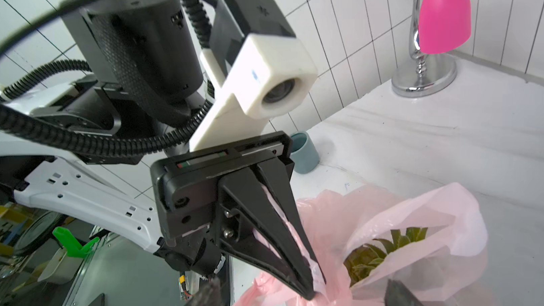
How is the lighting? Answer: The scene is brightly and fairly evenly lit.
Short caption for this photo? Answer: Robot gripper holding a pink plastic bag
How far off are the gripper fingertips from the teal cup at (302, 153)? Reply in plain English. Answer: 43.5 centimeters from the fingertips.
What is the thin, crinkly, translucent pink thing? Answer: A plastic bag
